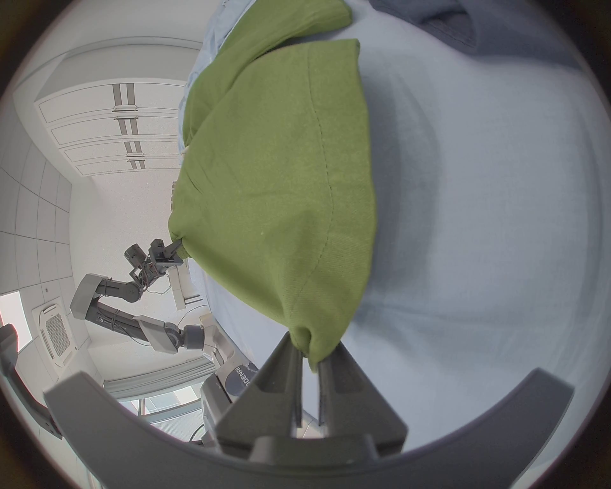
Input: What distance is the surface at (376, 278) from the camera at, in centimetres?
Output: About 7.4 centimetres.
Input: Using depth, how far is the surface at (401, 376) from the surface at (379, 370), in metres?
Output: I'd say 0.014 metres.
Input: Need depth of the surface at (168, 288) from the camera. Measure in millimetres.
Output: I'd estimate 2366 millimetres.
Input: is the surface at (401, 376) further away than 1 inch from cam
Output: Yes
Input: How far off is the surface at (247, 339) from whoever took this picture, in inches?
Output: 9.4 inches or so.
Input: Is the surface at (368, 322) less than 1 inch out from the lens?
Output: No
